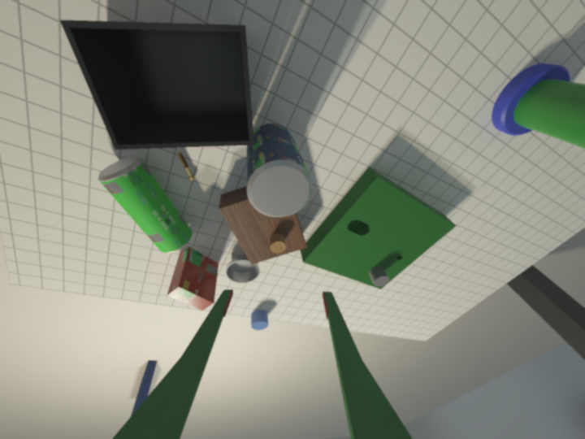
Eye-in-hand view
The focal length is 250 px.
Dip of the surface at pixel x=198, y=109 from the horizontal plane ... 0°
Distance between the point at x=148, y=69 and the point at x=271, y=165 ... 7.1in
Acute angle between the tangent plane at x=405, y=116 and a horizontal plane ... 0°
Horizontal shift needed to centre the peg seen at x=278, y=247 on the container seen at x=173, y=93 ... 9.4in
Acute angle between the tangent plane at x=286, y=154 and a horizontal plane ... 90°
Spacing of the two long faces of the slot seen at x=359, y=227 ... 1.0in
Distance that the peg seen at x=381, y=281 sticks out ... 1.0in
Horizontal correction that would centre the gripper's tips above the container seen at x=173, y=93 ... 5.4in
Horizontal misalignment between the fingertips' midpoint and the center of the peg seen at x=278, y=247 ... 4.2in
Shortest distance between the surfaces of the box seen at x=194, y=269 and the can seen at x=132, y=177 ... 1.3in
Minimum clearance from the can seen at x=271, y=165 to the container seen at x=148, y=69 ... 0.3in
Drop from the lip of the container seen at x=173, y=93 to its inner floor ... 2.9in
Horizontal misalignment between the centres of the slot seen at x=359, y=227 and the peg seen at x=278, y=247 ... 5.4in
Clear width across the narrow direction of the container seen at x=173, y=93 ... 3.5in
